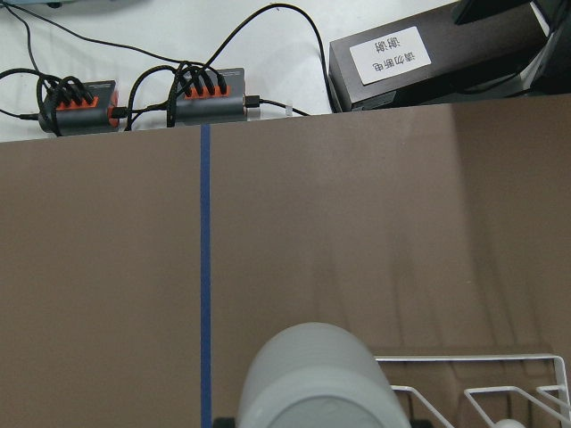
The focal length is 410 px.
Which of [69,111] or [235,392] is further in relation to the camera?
[69,111]

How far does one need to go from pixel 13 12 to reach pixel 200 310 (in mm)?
537

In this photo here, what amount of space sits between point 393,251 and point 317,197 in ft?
0.29

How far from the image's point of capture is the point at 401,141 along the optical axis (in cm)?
41.0

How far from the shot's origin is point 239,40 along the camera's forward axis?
22.05 inches

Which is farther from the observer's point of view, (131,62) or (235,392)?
(131,62)

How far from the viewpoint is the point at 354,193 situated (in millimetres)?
405

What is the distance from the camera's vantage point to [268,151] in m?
0.42

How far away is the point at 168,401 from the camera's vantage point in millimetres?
385

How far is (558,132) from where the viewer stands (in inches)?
15.67

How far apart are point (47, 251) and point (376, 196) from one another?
1.105ft

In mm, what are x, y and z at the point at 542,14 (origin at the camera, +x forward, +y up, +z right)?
(513, 248, 321)

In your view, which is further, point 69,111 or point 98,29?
point 98,29

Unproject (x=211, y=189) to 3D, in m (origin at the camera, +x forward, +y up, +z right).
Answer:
(0.418, 0.024, -0.076)

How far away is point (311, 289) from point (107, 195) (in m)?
0.23

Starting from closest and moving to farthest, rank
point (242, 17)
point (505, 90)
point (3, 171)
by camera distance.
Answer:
point (3, 171) < point (505, 90) < point (242, 17)

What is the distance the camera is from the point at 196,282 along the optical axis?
403mm

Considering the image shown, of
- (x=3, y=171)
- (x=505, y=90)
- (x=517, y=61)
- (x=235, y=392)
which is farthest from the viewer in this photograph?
(x=505, y=90)

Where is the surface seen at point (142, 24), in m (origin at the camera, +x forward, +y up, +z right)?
(0.578, 0.264, -0.202)

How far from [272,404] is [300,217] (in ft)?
0.93

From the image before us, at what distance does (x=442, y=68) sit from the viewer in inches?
18.00

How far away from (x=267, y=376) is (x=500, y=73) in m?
0.49

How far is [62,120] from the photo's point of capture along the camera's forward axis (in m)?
0.53
